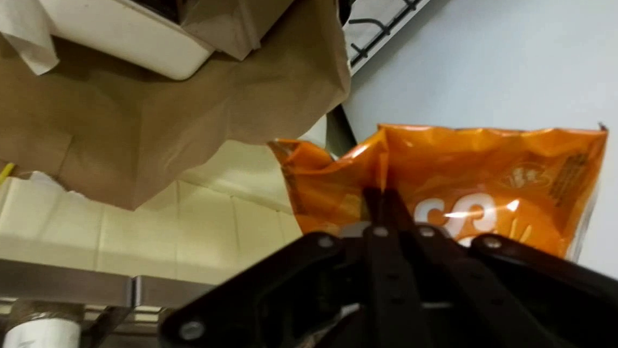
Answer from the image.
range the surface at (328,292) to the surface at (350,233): 1.1 inches
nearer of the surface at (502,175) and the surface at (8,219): the surface at (502,175)
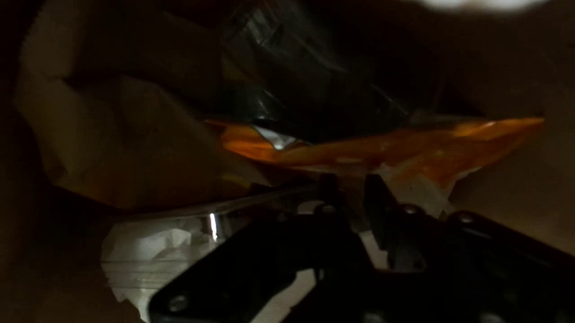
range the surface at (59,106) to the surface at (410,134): 5.8 inches
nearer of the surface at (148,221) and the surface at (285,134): the surface at (285,134)
